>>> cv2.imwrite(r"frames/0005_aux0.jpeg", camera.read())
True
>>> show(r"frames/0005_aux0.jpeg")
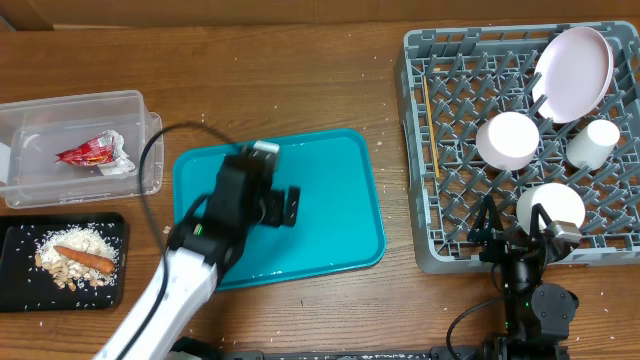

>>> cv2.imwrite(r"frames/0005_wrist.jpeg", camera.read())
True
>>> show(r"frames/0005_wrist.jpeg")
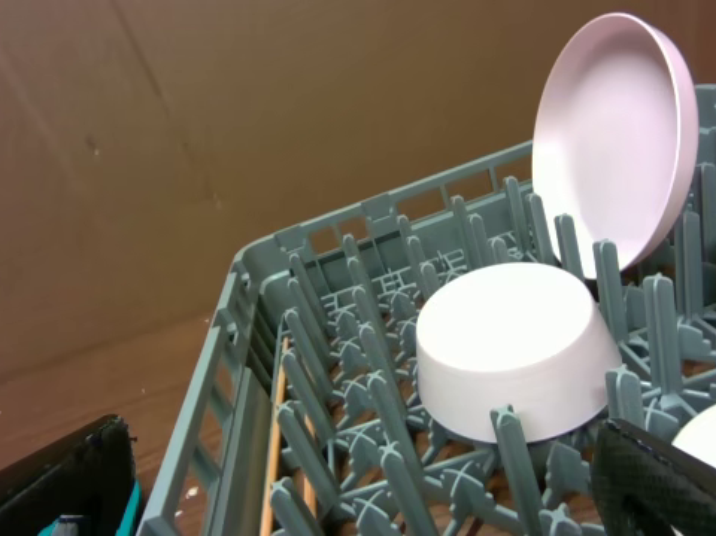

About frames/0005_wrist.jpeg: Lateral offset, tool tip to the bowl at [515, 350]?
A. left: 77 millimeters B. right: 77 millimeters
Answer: B.
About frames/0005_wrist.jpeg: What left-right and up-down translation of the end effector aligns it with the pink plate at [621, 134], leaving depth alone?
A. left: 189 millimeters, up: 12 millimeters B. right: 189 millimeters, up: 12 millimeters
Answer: B.
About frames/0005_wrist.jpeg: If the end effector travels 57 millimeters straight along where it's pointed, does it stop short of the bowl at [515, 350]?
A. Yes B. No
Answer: A.
